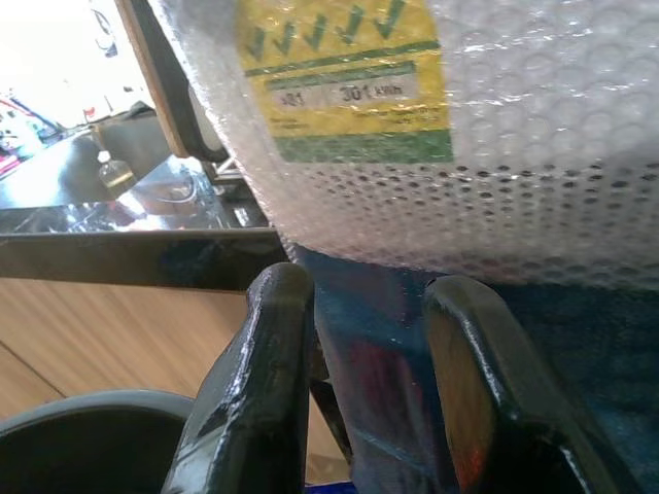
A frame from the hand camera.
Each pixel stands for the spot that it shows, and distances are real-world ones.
- Length of the straight line joining pixel [604, 16] and pixel [487, 29]?
- 29 mm
- Length of the straight line joining pixel [303, 84] and pixel [570, 185]?
- 105 mm
- Length of the straight line joining pixel [574, 342] and pixel [262, 293]?
- 183 mm
